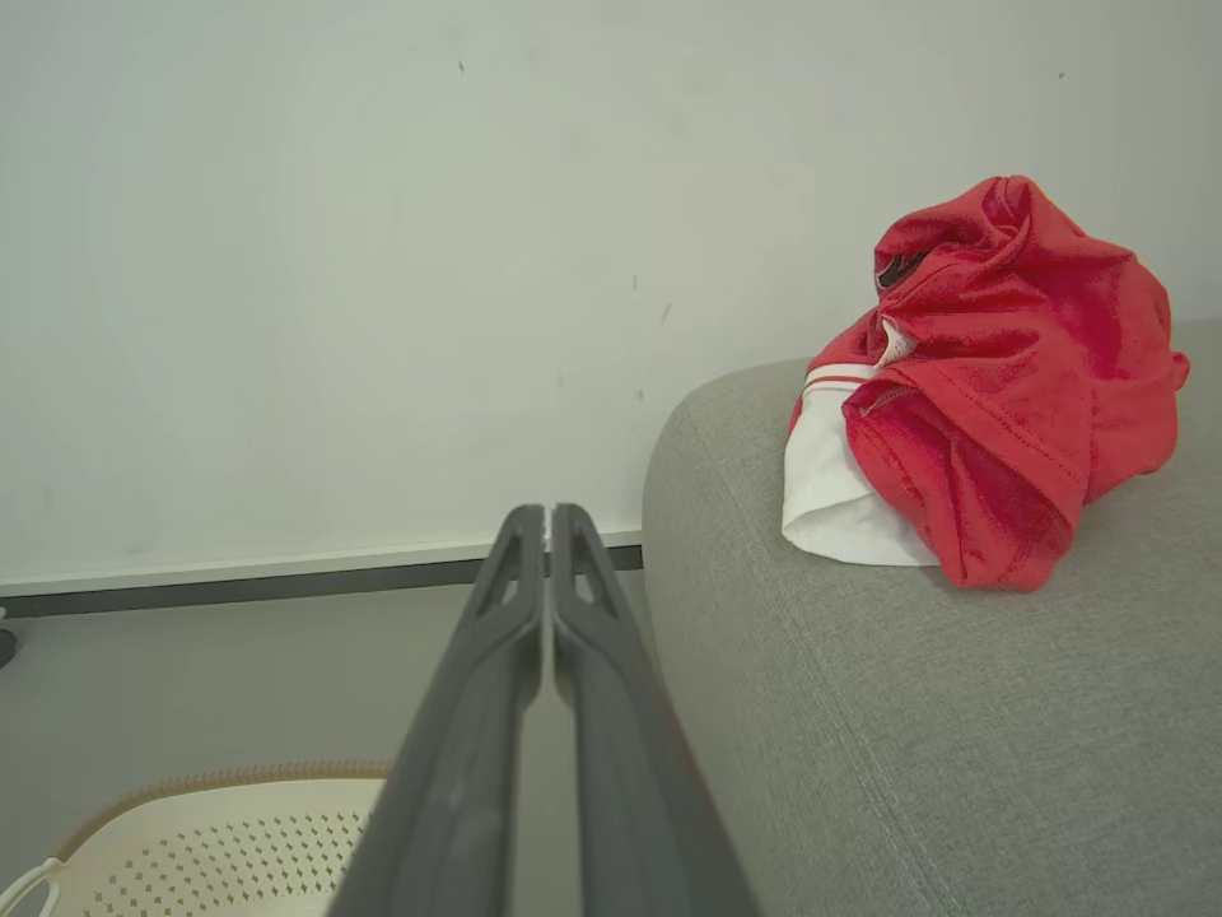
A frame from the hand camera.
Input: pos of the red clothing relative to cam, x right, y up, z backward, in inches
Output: (7.5, 1.6, -10.4)
